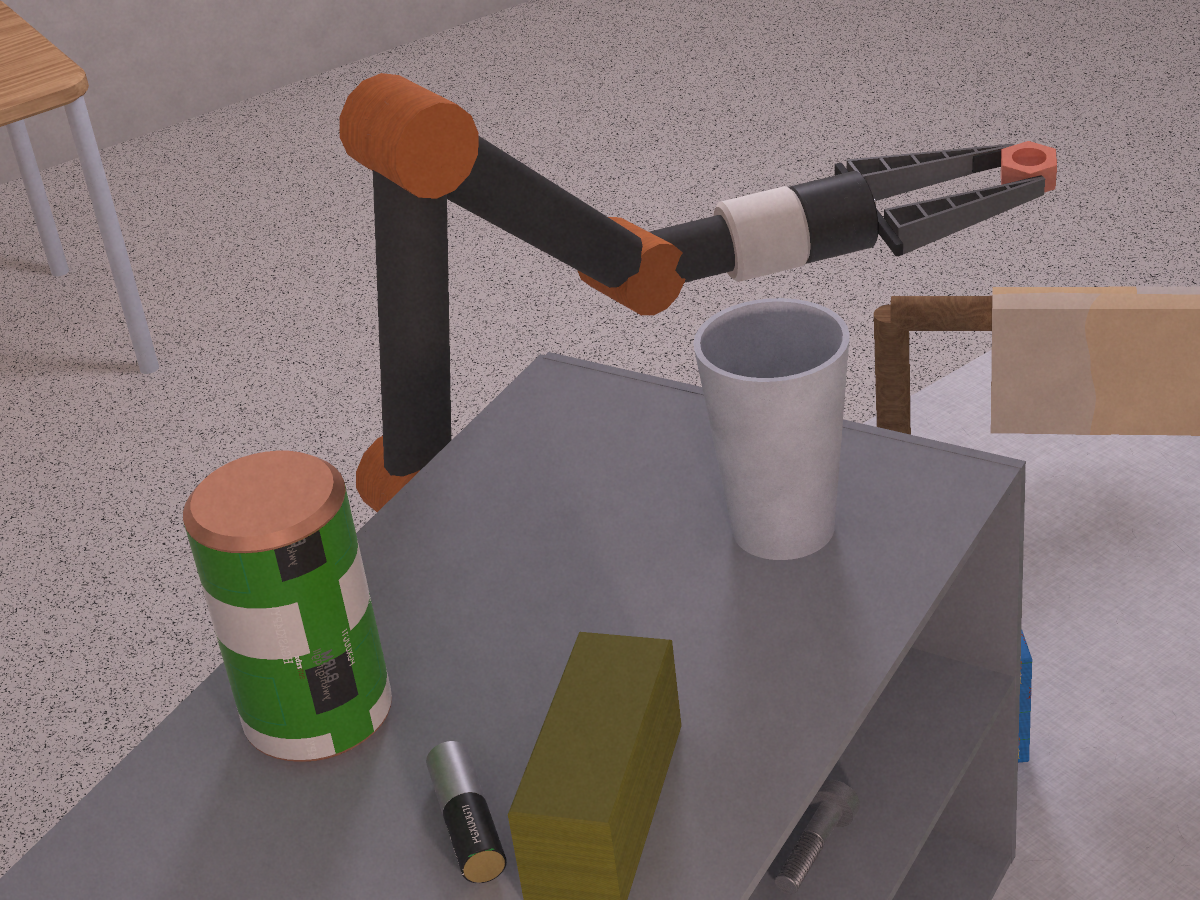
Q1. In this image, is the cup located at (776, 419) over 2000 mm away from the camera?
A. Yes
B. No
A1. B

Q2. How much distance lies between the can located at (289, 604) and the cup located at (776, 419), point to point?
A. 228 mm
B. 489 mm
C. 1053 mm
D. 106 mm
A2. A

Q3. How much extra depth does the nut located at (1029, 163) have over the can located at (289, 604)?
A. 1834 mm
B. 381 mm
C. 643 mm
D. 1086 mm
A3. C

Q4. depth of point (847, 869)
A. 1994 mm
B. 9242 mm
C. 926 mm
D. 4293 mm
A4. C

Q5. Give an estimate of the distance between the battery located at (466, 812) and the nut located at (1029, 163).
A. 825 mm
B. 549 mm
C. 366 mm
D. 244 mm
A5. A

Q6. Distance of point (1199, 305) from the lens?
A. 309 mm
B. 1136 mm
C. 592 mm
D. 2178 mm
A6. B

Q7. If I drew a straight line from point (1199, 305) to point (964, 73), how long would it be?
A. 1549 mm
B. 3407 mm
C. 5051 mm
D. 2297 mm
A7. D

